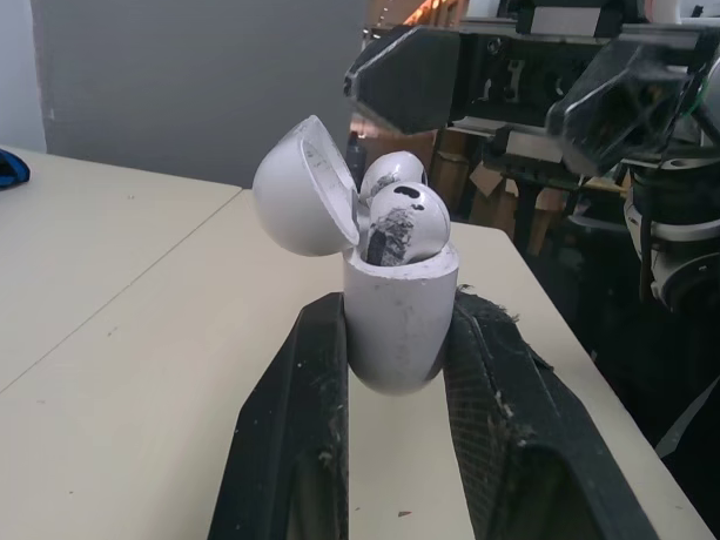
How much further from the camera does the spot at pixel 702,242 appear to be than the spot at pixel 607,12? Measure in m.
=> By about 0.139 m.
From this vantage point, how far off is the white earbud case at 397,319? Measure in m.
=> Its depth is about 0.077 m.
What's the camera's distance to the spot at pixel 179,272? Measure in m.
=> The spot at pixel 179,272 sits about 0.392 m away.
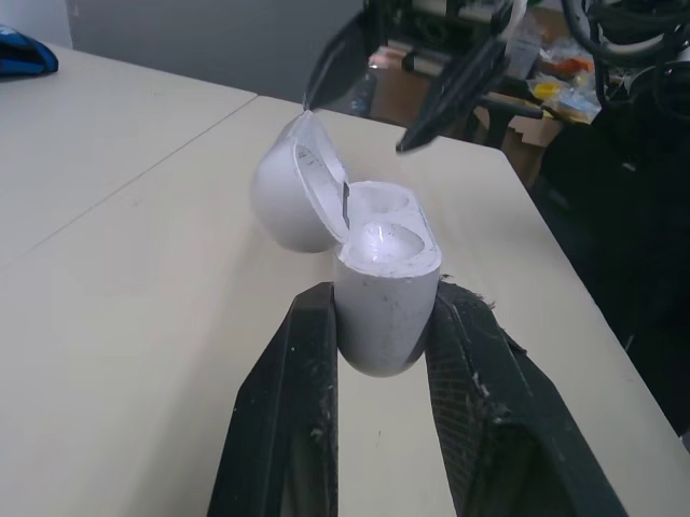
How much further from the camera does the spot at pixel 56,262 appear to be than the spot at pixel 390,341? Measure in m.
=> By about 0.166 m.
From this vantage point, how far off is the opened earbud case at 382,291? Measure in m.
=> Its depth is about 0.074 m.
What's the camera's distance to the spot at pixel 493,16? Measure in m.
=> The spot at pixel 493,16 sits about 0.194 m away.
